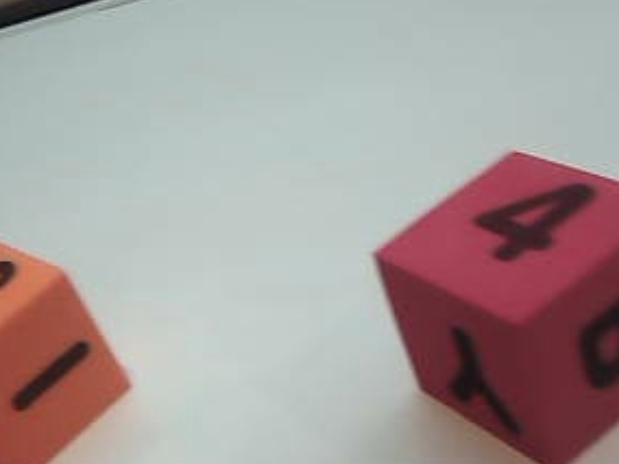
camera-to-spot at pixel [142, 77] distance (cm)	53.7
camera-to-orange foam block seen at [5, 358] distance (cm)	28.8
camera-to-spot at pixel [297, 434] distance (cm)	28.5
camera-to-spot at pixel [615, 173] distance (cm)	34.0
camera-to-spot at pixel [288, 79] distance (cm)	47.5
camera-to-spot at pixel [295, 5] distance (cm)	54.5
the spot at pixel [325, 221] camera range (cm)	37.0
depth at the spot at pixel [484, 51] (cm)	43.6
